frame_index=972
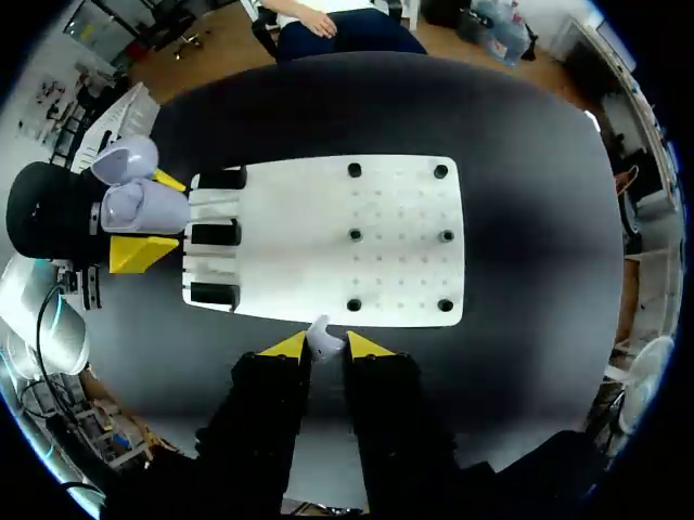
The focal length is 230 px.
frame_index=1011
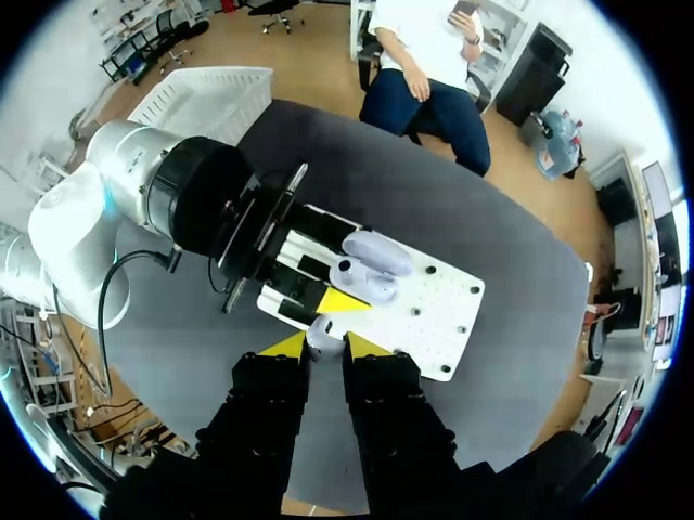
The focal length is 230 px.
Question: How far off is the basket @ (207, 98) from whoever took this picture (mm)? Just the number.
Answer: 390

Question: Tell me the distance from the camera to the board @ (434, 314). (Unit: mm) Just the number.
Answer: 287

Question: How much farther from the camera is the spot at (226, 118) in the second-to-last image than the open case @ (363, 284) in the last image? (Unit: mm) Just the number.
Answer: 99

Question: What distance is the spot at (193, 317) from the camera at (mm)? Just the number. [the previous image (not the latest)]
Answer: 229

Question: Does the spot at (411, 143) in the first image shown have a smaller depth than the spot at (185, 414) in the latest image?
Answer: yes

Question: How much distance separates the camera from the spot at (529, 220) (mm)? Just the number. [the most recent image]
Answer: 322

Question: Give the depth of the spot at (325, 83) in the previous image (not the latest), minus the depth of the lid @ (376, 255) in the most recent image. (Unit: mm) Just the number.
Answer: 86

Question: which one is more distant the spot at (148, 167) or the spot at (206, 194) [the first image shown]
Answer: spot at (206, 194)

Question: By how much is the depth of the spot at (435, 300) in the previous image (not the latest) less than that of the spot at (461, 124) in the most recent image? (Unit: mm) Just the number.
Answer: 482

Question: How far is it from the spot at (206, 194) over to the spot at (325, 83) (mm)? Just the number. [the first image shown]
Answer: 196

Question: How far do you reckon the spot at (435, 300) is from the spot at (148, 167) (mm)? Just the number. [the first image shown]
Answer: 216

